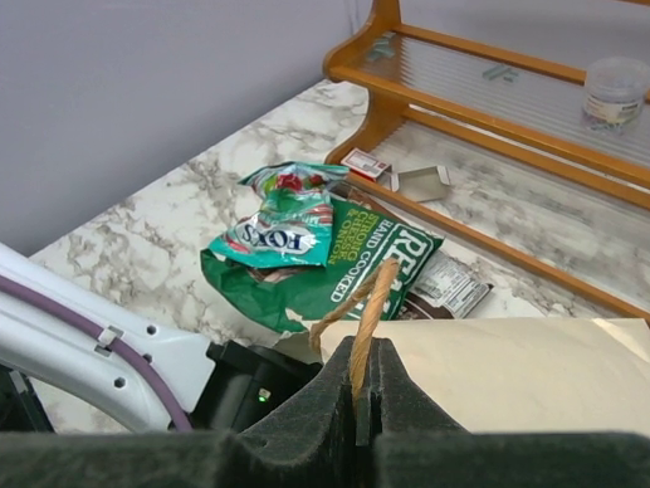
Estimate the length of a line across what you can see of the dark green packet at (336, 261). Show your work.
True size ≈ 24.8 cm
Edge pixels: (208, 280), (436, 248)
Size in the image = sqrt((436 - 208)^2 + (280 - 248)^2) = 230 px
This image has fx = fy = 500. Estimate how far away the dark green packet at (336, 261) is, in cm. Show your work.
Distance = focal length * true size / size in the image = 500 * 24.8 / 230 = 53.9 cm
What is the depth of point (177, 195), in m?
0.773
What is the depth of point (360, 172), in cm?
71.1
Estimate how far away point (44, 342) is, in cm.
25.9
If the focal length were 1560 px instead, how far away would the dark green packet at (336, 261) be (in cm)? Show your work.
Distance = focal length * true size / size in the image = 1560 * 24.8 / 230 = 168.2 cm
